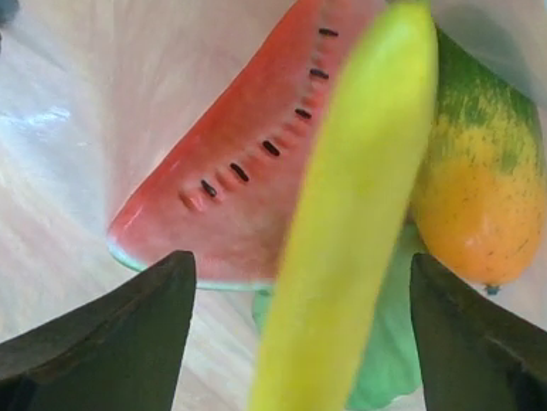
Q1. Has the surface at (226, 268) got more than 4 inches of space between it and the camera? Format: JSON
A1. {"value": true}

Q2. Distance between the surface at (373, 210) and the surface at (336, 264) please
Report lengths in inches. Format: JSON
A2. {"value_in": 0.8}

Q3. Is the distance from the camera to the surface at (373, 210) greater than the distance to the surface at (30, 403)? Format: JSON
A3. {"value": true}

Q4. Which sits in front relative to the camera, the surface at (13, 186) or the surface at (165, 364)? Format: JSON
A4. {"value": "surface at (165, 364)"}

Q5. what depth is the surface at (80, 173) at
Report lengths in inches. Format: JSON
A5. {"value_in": 11.8}

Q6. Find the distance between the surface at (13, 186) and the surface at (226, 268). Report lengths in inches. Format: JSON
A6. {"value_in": 6.4}

